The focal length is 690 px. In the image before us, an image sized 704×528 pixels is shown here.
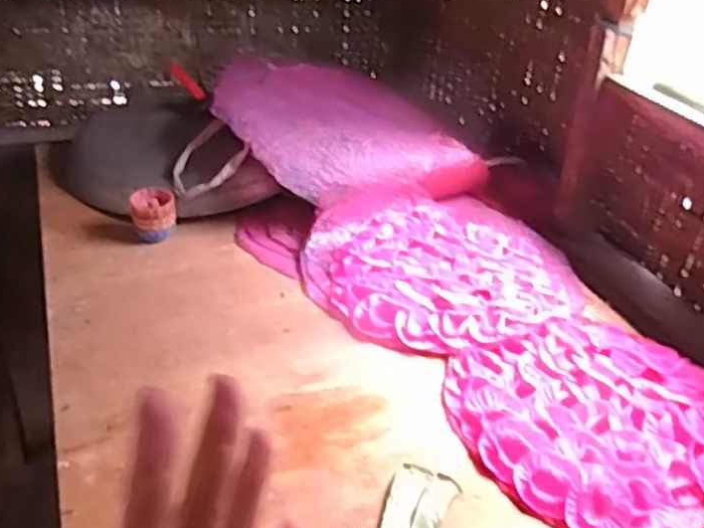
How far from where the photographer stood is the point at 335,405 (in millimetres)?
786

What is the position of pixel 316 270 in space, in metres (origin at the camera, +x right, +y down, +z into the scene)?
(-0.051, 0.010, 0.985)

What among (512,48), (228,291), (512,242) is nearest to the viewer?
(228,291)

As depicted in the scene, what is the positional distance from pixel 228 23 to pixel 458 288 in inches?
37.91

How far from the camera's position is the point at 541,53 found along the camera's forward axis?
4.229 ft

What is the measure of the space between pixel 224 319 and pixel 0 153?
0.654 metres

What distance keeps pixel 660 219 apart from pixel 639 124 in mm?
150

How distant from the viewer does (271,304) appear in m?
0.928

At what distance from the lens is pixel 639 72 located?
104.3cm

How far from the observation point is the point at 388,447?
75.1 cm

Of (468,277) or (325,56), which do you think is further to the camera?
(325,56)

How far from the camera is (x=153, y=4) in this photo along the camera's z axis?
4.970 feet

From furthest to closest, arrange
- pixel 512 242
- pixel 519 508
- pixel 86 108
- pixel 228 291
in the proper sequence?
1. pixel 86 108
2. pixel 512 242
3. pixel 228 291
4. pixel 519 508

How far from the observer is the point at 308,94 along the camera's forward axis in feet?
3.795

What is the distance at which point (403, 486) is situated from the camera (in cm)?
70.2

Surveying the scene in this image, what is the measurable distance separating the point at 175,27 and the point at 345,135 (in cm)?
68.9

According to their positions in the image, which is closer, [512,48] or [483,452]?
[483,452]

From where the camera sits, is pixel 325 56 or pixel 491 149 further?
pixel 325 56

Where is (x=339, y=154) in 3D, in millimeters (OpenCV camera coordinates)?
(-20, -169, 1065)

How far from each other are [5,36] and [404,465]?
1302 mm

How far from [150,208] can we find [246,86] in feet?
0.874

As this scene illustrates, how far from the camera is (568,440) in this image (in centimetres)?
74.7

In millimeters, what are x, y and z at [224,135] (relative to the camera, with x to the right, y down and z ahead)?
(-201, -202, 1078)
